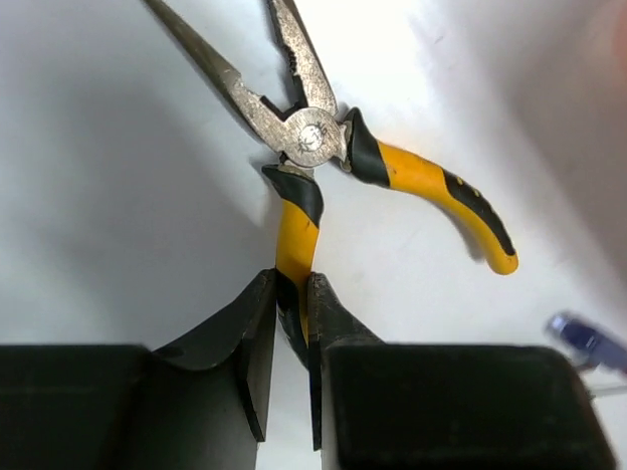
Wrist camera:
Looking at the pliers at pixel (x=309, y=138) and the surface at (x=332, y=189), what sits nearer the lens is the pliers at pixel (x=309, y=138).
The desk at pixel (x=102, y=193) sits thirteen centimetres from the camera.
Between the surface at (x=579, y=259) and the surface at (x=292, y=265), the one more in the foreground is the surface at (x=292, y=265).
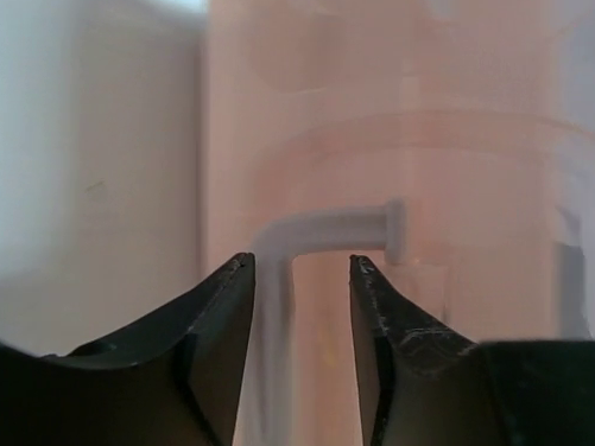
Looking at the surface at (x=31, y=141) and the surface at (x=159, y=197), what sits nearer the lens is the surface at (x=31, y=141).
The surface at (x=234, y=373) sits twelve centimetres from the camera.
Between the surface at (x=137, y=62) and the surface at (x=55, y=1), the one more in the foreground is the surface at (x=55, y=1).
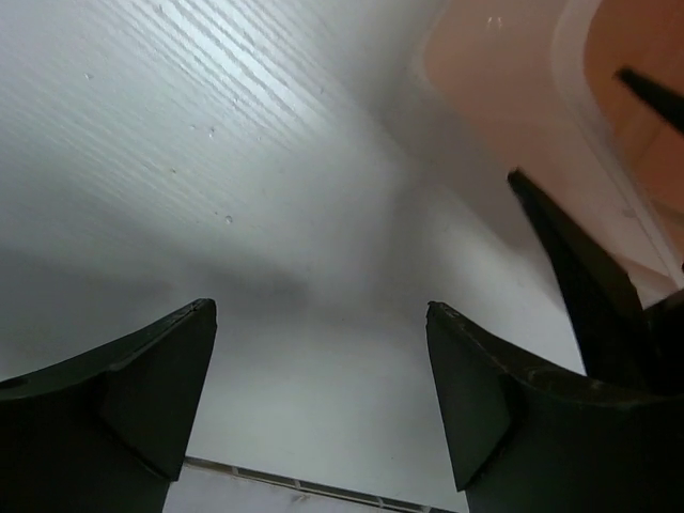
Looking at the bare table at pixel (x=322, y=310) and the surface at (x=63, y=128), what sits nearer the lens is the surface at (x=63, y=128).
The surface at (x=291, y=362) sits twenty-six centimetres from the camera.
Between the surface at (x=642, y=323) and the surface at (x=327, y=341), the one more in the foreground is the surface at (x=642, y=323).
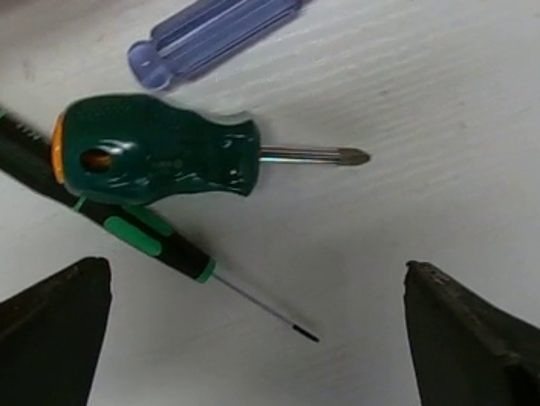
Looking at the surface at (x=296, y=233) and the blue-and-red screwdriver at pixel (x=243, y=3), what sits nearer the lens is the blue-and-red screwdriver at pixel (x=243, y=3).
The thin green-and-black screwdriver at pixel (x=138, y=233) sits twenty centimetres from the camera.
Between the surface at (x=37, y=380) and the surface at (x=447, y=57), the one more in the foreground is the surface at (x=37, y=380).
